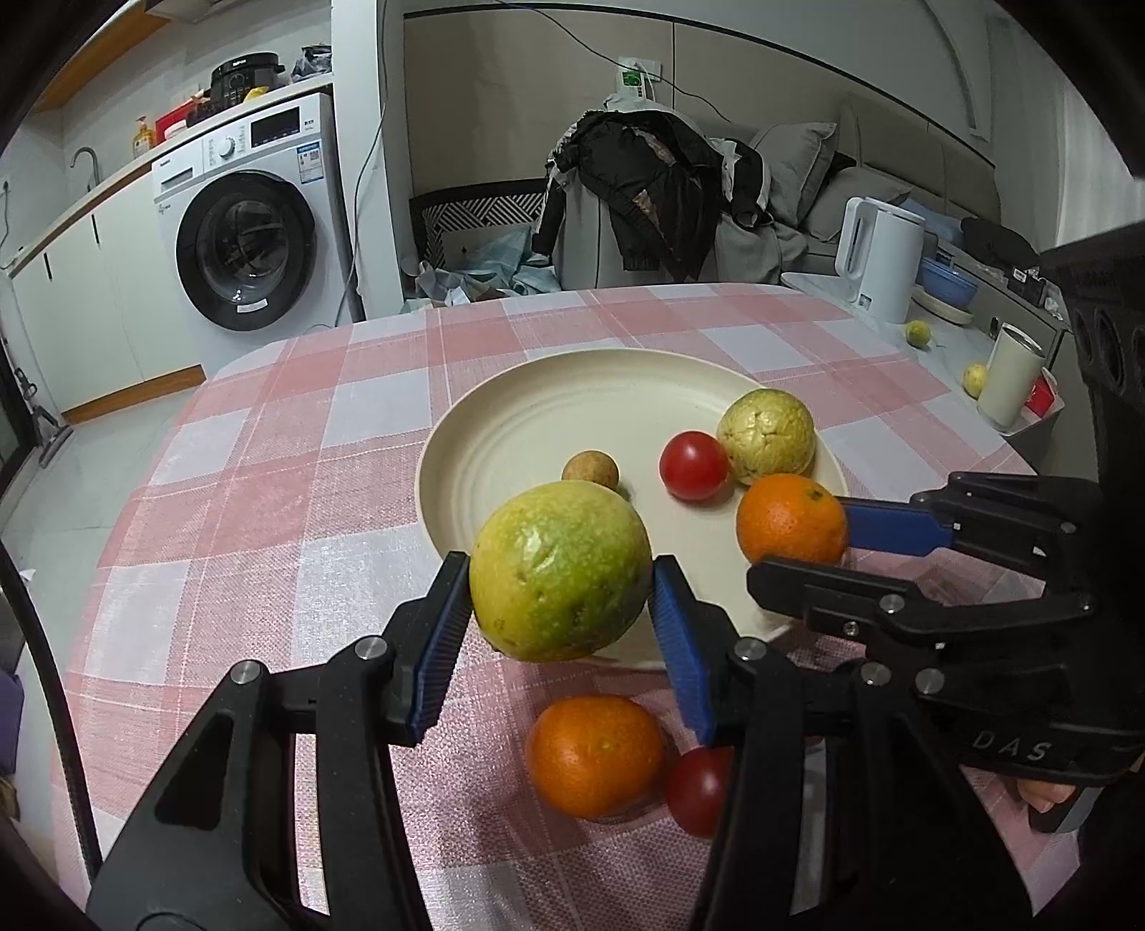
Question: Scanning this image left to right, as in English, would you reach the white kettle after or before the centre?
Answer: after

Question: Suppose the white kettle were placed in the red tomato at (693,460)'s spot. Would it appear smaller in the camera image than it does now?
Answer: no

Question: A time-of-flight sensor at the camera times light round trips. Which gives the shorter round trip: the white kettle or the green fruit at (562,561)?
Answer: the green fruit

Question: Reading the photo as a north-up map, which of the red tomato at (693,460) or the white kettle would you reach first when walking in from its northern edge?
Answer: the white kettle

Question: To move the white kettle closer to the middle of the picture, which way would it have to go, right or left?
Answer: left

